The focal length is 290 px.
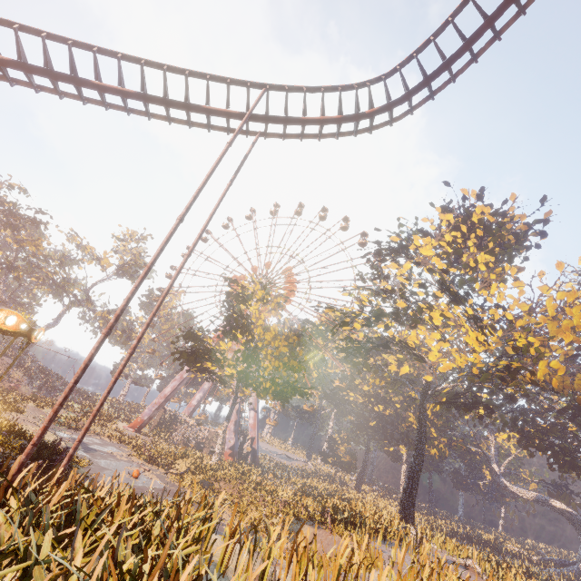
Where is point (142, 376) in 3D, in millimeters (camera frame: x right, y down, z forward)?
(-38831, 22444, 76000)

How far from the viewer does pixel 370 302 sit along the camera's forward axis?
25.6 meters

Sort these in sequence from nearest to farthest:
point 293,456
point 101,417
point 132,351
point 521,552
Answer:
point 132,351, point 101,417, point 521,552, point 293,456

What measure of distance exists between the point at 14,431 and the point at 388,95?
80.4 feet

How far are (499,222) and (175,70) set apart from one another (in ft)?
90.6

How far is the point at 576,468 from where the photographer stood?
30.7m

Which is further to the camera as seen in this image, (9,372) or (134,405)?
(134,405)

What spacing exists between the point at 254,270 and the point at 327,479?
41754 mm

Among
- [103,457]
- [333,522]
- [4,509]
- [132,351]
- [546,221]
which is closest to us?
[4,509]

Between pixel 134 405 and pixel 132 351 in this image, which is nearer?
pixel 132 351

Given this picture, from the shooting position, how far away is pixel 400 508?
23.7 m

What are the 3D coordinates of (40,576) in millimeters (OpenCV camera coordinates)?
(-2852, 3256, 3312)

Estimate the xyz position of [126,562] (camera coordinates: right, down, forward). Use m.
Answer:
(-2.26, 3.75, 4.01)

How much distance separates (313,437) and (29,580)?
72877 mm

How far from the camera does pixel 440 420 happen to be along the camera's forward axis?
49.8 meters

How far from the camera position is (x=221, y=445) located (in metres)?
27.2

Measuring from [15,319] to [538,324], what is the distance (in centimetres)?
2769

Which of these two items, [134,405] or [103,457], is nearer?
[103,457]

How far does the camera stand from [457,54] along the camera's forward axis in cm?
1258

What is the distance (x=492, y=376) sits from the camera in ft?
77.6

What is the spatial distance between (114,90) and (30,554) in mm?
15088

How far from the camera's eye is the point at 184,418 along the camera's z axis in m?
42.1

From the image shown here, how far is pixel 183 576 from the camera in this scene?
3555 mm
